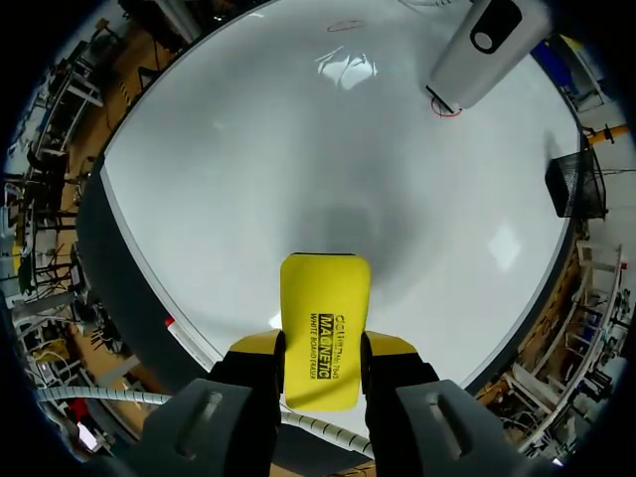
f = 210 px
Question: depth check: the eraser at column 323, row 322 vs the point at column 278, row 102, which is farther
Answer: The point at column 278, row 102.

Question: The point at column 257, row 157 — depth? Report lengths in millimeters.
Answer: 163 mm.

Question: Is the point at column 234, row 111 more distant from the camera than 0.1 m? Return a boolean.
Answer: True

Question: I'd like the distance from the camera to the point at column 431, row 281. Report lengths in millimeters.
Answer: 166 mm.

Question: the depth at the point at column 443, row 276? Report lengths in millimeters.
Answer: 166 mm.

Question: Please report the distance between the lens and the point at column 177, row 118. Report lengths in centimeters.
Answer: 16.2 cm.

